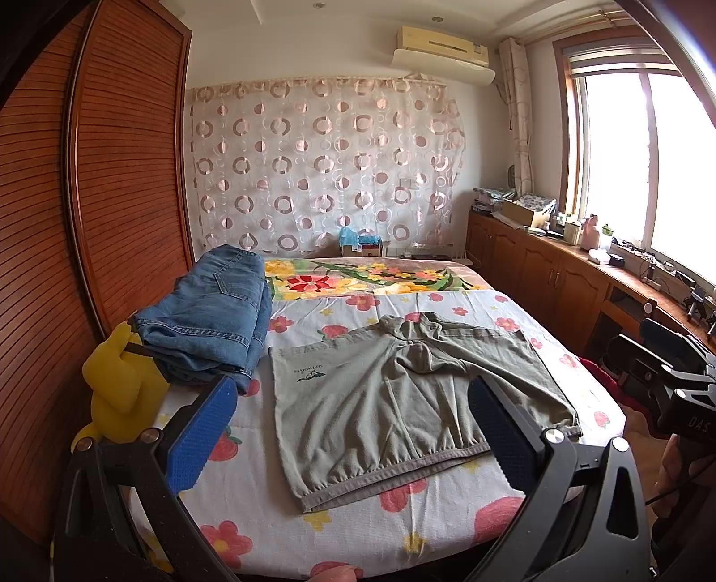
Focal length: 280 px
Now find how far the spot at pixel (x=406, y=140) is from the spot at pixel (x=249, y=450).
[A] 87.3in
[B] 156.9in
A
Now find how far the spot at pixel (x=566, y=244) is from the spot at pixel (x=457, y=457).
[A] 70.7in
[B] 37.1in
A
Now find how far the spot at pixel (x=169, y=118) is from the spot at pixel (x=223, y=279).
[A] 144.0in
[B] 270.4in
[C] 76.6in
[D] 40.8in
D
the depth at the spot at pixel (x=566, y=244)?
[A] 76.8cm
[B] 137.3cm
B
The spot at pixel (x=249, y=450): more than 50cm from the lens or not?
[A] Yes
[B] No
B
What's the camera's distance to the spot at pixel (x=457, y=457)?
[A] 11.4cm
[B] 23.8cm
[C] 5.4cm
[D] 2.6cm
B
